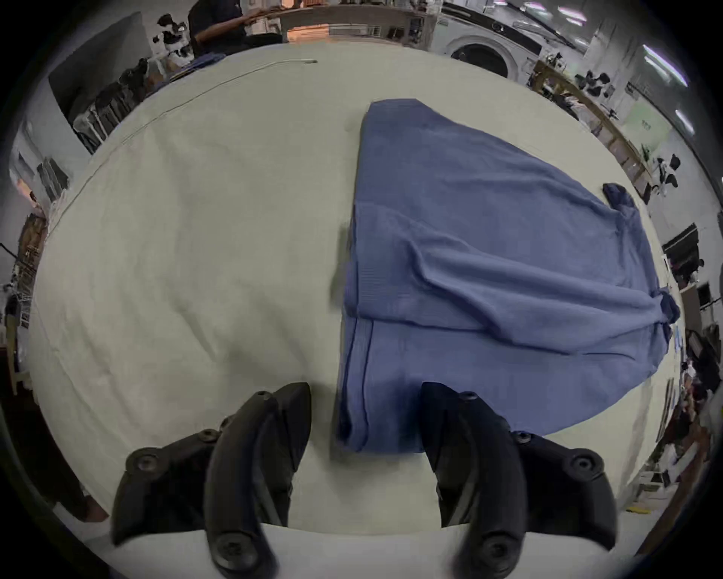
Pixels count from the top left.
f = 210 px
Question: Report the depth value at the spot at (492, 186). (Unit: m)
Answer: Around 0.149 meters.

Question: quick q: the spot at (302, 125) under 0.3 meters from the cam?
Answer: Yes.

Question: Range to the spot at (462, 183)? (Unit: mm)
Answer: 145 millimeters.

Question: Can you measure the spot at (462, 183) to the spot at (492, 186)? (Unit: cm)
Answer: Approximately 3.3 centimeters.

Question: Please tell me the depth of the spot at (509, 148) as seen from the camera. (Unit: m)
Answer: It's roughly 0.158 meters from the lens.

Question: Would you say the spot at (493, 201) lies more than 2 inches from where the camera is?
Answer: Yes.

